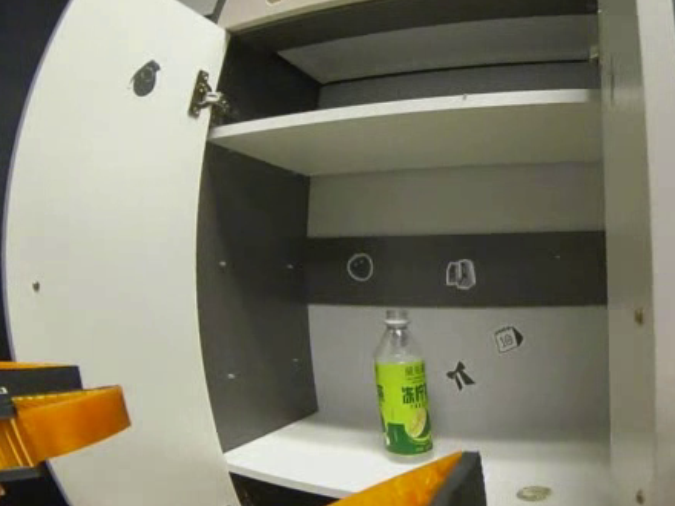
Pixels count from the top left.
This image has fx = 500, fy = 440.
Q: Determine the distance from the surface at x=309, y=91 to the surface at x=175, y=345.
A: 50.4 centimetres
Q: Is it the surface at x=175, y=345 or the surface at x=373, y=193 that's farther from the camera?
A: The surface at x=373, y=193
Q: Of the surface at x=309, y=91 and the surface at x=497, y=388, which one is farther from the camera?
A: The surface at x=309, y=91
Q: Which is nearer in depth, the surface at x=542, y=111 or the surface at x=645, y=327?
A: The surface at x=645, y=327
